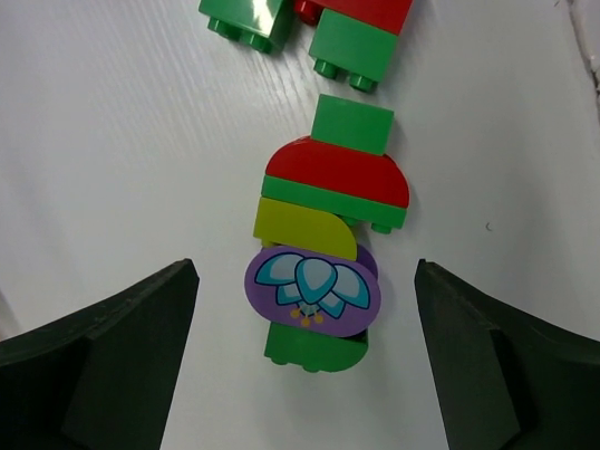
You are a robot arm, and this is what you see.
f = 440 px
What depth would a depth sensor at the camera report for the point at column 320, row 433, in mm? Digits only. 254
What's the depth to the point at column 308, row 27, in mm? Digits only. 201
Estimate, in the real 3D scene, the distance from the point at column 320, row 433 to the point at column 224, row 25. Answer in mm. Digits only. 221
Looking at this photo, is the point at column 224, row 25 farther from the camera than the point at column 44, row 250? (yes/no) no
